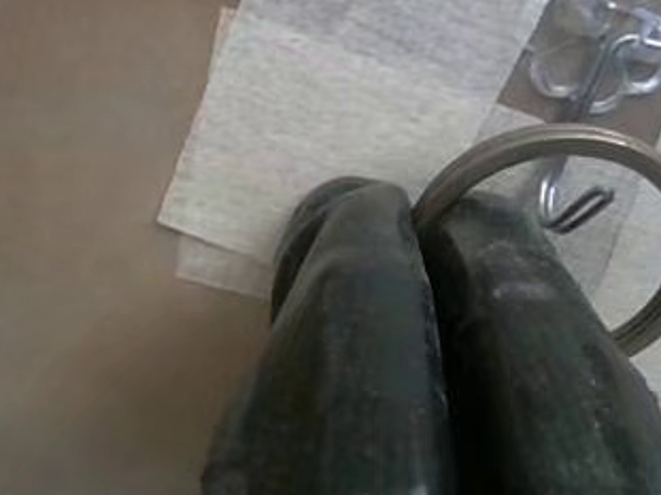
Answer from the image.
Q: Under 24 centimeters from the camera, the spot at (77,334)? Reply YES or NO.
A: YES
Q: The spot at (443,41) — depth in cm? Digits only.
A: 11
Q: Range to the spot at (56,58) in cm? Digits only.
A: 10
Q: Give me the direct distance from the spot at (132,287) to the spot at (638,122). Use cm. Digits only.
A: 7
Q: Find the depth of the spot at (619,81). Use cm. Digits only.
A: 12
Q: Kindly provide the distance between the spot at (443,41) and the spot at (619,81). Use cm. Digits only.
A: 3
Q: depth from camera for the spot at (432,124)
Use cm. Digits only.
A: 11
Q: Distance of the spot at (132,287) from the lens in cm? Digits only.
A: 11
